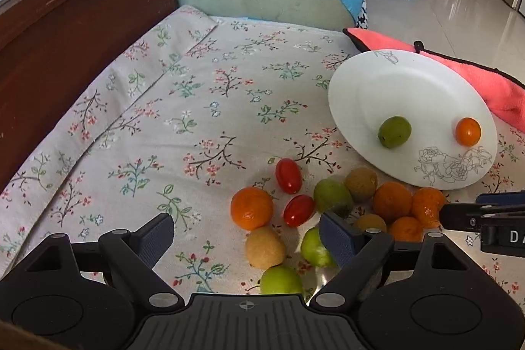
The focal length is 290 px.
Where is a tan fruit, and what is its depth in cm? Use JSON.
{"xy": [265, 246], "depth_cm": 17.7}
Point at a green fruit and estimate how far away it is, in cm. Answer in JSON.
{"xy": [281, 279], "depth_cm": 16.2}
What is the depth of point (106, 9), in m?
0.296
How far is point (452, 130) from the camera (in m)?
0.249
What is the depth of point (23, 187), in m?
0.210
